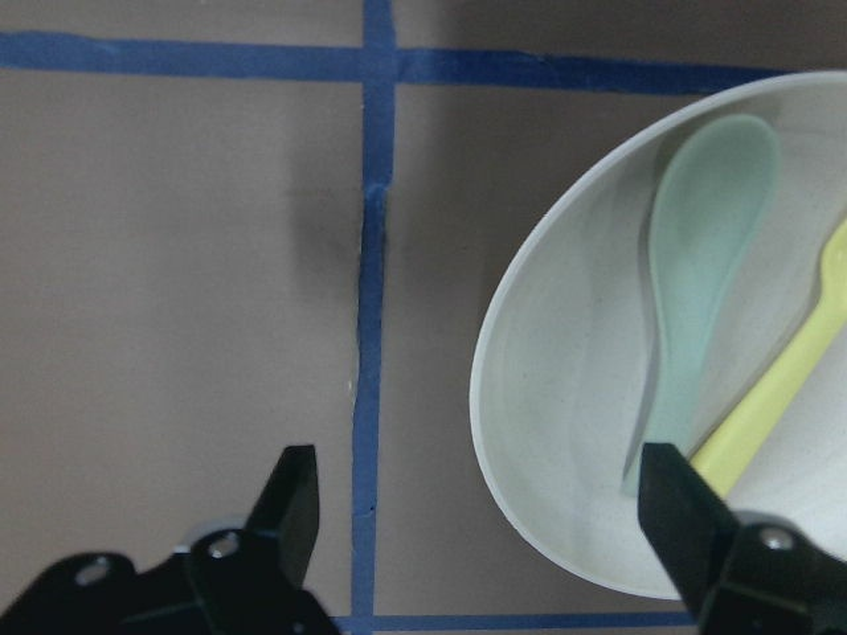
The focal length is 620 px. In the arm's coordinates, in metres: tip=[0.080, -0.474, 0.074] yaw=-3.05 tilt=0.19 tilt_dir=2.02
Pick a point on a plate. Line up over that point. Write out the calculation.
Plate: pixel (563, 371)
Spot straight below the gripper: (455, 346)
Offset right in the image ≈ 0.041 m
Offset up in the image ≈ -0.013 m
Image right, in the arm's axes = (cos(yaw), sin(yaw)) = (cos(-3.05), sin(-3.05)) = (-0.996, -0.091)
Image up, in the arm's axes = (-sin(yaw), cos(yaw)) = (0.091, -0.996)
Move = offset right · image right + offset up · image up = 0.041 · (-0.996, -0.091) + (-0.013) · (0.091, -0.996) = (-0.042, 0.009) m
New position = tip + move = (0.080, -0.474) + (-0.042, 0.009) = (0.038, -0.465) m
Length of the move = √((-0.042)² + 0.009²) = 0.043 m
Lined up to begin with (within 0.02 m)? 0.043 ≥ 0.02, so no
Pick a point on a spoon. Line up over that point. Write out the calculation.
Spoon: pixel (719, 181)
Spot straight below the gripper: (455, 346)
Offset right in the image ≈ 0.090 m
Offset up in the image ≈ 0.057 m
Image right, in the arm's axes = (cos(yaw), sin(yaw)) = (cos(-3.05), sin(-3.05)) = (-0.996, -0.091)
Image up, in the arm's axes = (-sin(yaw), cos(yaw)) = (0.091, -0.996)
Move = offset right · image right + offset up · image up = 0.090 · (-0.996, -0.091) + 0.057 · (0.091, -0.996) = (-0.084, -0.065) m
New position = tip + move = (0.080, -0.474) + (-0.084, -0.065) = (-0.004, -0.539) m
Length of the move = √((-0.084)² + (-0.065)²) = 0.106 m
Lined up to begin with (within 0.02 m)? 0.106 ≥ 0.02, so no
